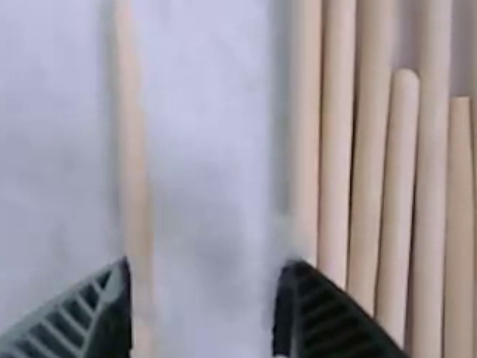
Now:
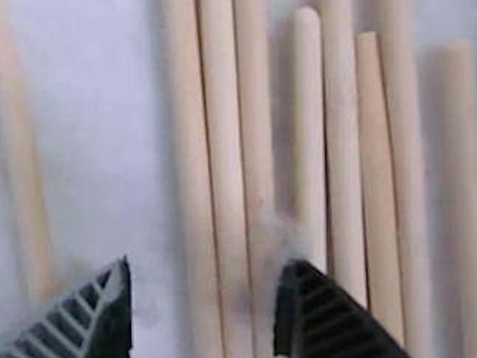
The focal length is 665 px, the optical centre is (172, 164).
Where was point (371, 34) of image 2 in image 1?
[465, 99]
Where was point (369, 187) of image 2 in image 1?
[454, 238]
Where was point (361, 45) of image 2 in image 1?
[454, 107]
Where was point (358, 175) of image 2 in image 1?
[444, 226]
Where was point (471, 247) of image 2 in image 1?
out of view
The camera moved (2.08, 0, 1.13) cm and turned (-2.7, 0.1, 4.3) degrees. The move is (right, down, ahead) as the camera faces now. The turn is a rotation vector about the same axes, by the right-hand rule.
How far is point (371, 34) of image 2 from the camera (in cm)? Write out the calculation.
Same point in image 1: (465, 99)
Lens distortion: small
Corrected for the turn = (465, 99) rotated by (2.7, -0.1, -4.3) degrees = (459, 45)
Parallax in x = 459 - 371 = 88 px
Pixels from centre = 459 - 172 = 287 px
Depth = (focal length * move right - pixels from centre * move ahead) / parallax = (665 * 2.08 - 287 * 1.13) / 88 = (1383.2 - 324.31) / 88 = 1058.89 / 88 = 12.0 cm
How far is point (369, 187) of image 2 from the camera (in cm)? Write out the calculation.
Same point in image 1: (454, 238)
Lens distortion: small
Corrected for the turn = (454, 238) rotated by (2.7, -0.1, -4.3) degrees = (455, 185)
Parallax in x = 455 - 369 = 86 px
Pixels from centre = 455 - 172 = 283 px
Depth = (focal length * move right - pixels from centre * move ahead) / parallax = (665 * 2.08 - 283 * 1.13) / 86 = (1383.2 - 319.79) / 86 = 1063.41 / 86 = 12.4 cm
